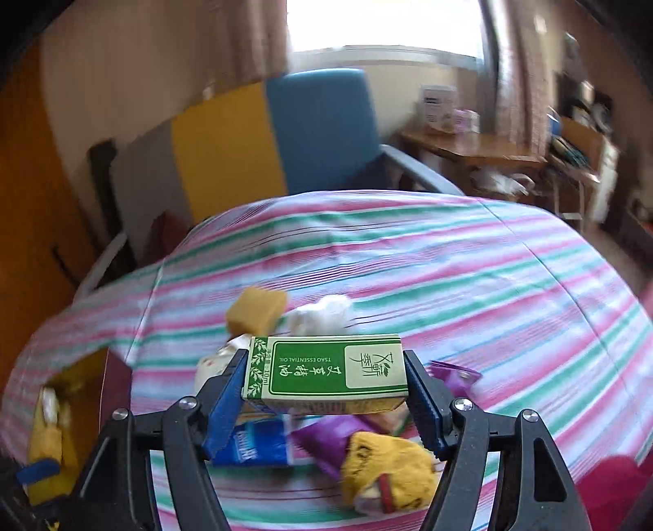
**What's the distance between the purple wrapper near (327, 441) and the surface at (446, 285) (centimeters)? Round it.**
24 centimeters

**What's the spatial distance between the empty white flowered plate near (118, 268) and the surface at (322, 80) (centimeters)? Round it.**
I can't answer that: there isn't an empty white flowered plate in the photo.

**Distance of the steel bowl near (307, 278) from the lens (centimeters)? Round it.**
I can't answer that: there isn't a steel bowl in the photo.

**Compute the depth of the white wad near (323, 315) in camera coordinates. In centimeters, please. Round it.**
27 centimeters

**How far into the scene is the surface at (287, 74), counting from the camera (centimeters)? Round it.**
70 centimeters

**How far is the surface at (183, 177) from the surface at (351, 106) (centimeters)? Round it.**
66 centimeters

